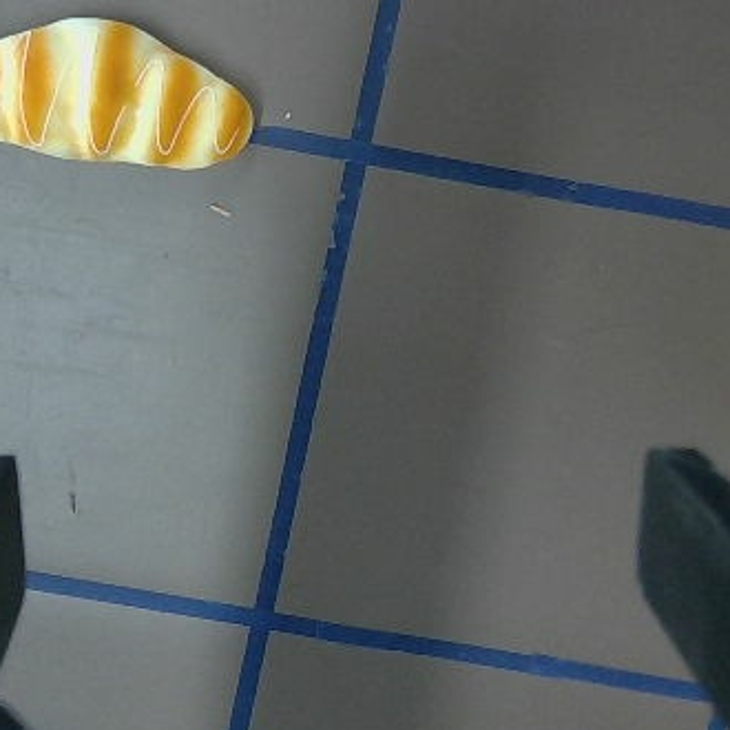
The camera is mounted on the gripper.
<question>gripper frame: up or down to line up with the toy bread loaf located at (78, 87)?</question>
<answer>up</answer>
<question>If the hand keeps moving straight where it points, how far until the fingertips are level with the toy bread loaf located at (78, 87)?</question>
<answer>28.6 cm</answer>
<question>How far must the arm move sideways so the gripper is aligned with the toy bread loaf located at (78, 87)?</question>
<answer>9.3 cm to the left</answer>
